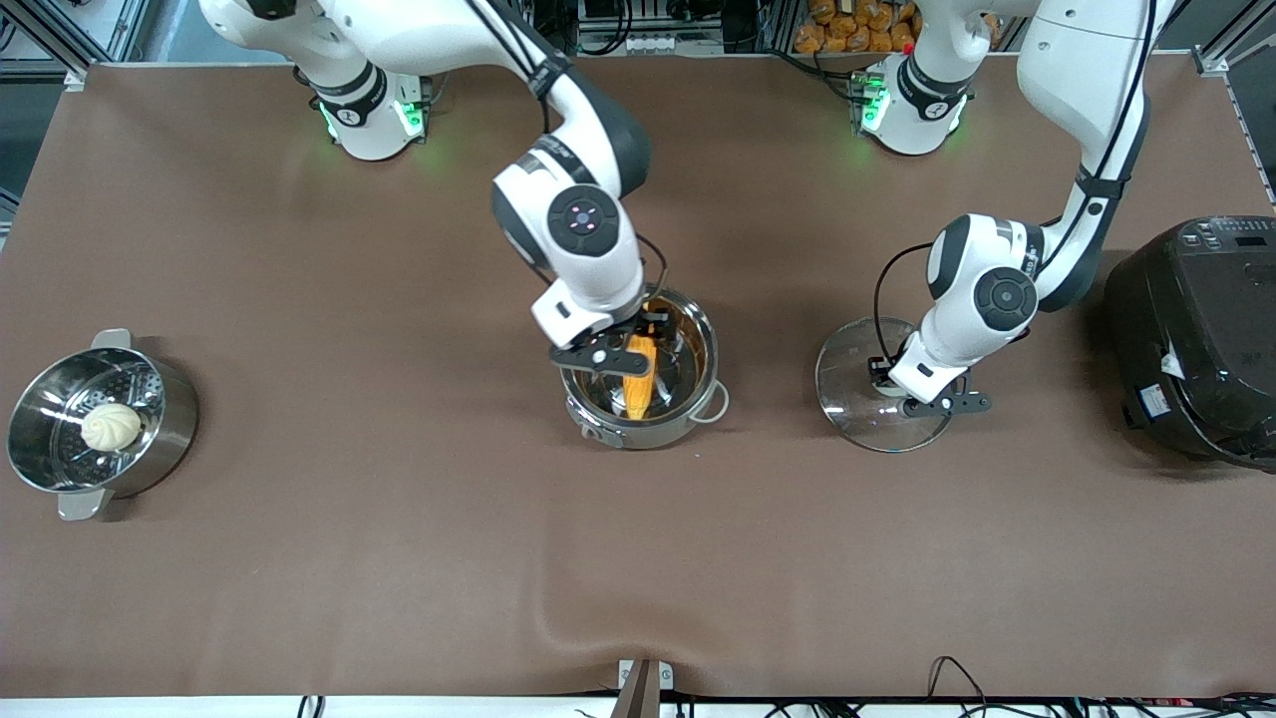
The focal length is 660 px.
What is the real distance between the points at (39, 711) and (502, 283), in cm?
93.9
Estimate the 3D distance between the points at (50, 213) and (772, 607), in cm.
149.8
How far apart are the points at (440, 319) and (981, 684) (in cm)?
102.3
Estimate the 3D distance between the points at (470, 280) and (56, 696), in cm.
86.9
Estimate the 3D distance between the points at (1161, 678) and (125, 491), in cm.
159.4
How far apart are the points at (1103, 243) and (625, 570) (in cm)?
75.8
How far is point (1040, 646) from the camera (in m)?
0.959
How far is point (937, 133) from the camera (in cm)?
121.5
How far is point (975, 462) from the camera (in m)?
1.053
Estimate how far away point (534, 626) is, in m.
0.975
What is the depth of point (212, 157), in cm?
129.1
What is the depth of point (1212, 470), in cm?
104.1
